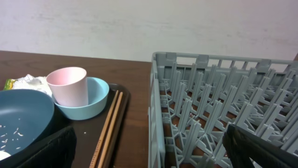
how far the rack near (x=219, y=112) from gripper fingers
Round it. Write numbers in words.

twenty-one centimetres

